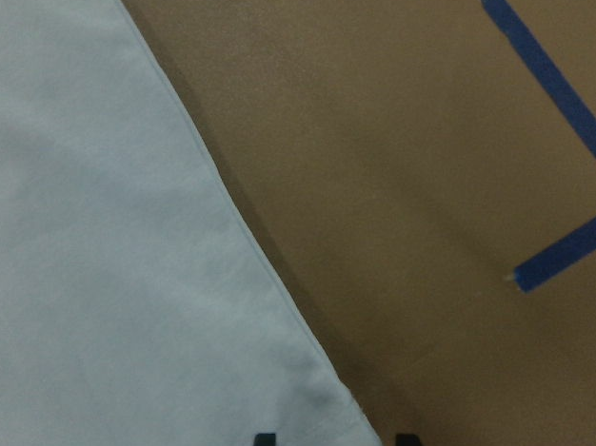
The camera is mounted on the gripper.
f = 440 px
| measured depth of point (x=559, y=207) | 17.4 cm |
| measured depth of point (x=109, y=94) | 18.7 cm |
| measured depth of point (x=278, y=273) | 17.4 cm |
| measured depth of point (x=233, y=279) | 17.3 cm |
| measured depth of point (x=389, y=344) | 16.8 cm |
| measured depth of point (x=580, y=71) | 18.2 cm |
